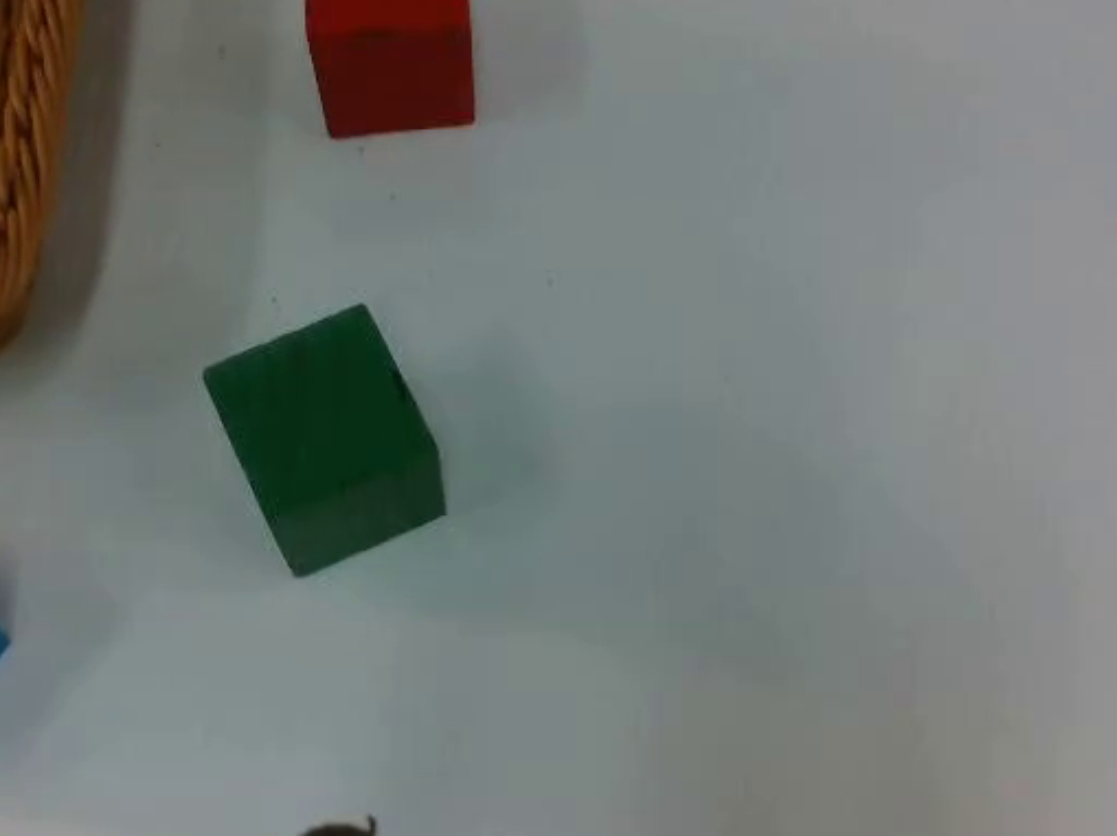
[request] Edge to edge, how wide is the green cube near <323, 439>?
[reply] 1.9 inches
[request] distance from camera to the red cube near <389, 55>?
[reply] 15.9 inches
